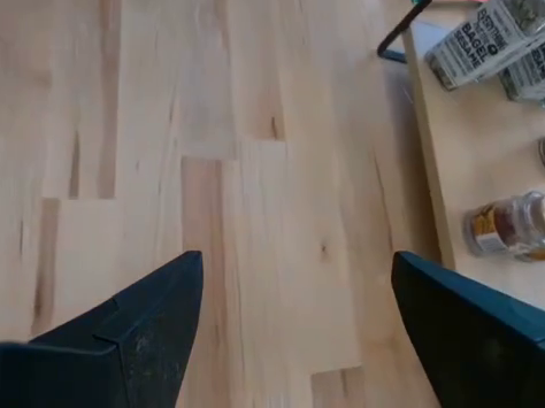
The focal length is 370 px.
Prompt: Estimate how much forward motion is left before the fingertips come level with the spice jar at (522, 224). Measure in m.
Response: Around 0.136 meters

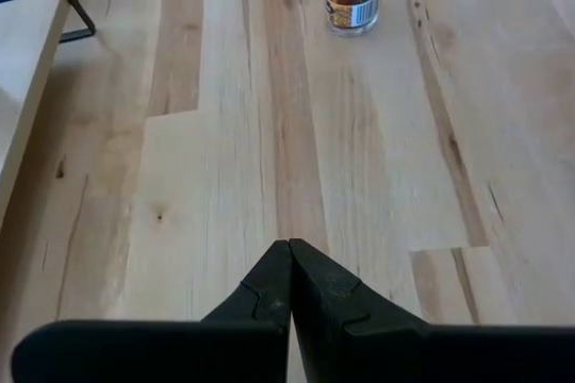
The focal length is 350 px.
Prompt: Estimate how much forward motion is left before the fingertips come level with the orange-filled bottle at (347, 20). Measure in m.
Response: Around 0.192 meters

